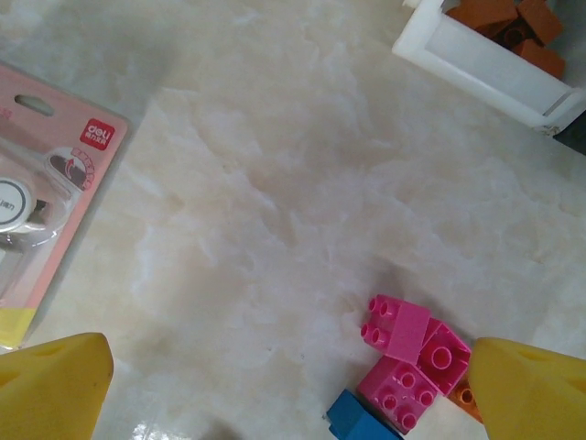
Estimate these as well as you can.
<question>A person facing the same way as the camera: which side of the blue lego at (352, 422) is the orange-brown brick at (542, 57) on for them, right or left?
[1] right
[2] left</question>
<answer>[1] right</answer>
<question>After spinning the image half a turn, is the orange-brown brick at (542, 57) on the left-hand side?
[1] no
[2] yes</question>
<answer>[2] yes</answer>
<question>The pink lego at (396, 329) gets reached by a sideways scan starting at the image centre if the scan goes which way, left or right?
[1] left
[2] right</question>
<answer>[2] right</answer>
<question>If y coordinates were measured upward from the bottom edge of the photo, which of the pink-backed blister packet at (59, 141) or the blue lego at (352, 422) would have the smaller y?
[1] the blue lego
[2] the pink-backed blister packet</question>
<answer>[1] the blue lego</answer>
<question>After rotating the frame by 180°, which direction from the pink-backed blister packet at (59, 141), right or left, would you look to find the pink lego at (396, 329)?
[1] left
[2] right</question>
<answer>[1] left</answer>
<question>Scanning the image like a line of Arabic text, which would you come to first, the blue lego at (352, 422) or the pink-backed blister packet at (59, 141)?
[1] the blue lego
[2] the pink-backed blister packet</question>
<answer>[1] the blue lego</answer>
